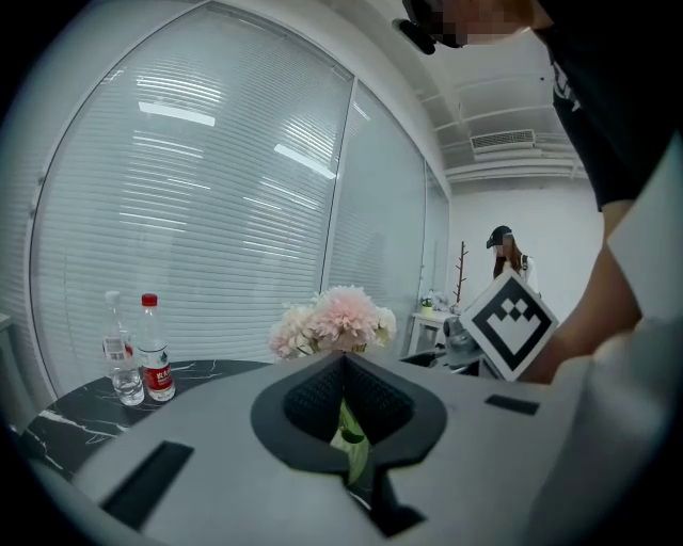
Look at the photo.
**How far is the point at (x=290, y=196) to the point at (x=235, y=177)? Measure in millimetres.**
214

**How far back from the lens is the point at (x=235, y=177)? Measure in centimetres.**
43.6

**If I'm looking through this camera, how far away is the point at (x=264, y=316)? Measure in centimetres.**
54.8

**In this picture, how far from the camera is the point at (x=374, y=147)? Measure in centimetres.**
88.4

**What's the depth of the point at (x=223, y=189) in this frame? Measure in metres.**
0.419

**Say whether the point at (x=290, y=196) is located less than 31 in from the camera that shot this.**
yep

